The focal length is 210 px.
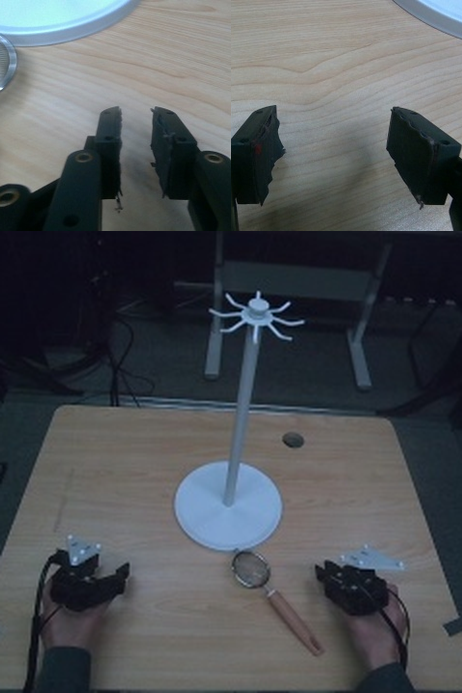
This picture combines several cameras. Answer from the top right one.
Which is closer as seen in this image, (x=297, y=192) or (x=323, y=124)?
(x=297, y=192)

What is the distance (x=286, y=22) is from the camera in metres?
0.156

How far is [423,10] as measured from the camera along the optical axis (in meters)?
0.182

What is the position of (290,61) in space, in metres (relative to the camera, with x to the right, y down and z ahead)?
(-0.039, -0.037, 0.139)

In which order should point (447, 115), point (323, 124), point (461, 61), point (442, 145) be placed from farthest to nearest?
point (461, 61) → point (447, 115) → point (323, 124) → point (442, 145)

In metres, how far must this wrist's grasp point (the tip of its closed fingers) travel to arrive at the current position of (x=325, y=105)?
0.020

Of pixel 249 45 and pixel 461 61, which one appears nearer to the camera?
pixel 249 45

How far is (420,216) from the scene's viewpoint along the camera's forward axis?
110 millimetres

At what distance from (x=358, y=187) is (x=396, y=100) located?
6.2cm

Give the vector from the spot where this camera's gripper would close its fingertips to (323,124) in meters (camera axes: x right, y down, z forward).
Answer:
(-0.006, 0.003, 0.011)

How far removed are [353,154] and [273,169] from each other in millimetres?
44

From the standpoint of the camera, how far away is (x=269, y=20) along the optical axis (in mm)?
154

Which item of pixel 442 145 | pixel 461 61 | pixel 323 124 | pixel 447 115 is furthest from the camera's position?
pixel 461 61

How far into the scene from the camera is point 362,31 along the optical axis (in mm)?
168

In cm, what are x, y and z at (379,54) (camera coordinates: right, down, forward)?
(2.4, -4.5, 15.9)

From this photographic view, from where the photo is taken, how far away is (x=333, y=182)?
10.9 centimetres

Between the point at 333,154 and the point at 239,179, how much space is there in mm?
58

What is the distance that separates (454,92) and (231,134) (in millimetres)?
147

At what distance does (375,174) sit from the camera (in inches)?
4.56

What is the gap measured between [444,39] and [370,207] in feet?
0.479

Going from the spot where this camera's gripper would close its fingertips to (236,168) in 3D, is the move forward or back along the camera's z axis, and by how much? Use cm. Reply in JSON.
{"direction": "back", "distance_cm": 4.8}

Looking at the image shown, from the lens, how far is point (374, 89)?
0.143m

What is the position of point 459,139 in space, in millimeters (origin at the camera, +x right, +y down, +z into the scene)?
(68, 15, 138)

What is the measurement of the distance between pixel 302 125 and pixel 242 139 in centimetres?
5.5

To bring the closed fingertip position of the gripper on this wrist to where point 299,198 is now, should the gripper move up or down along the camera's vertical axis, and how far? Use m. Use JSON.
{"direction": "down", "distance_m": 0.039}

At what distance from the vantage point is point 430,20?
0.185m

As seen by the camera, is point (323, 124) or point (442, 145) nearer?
point (442, 145)
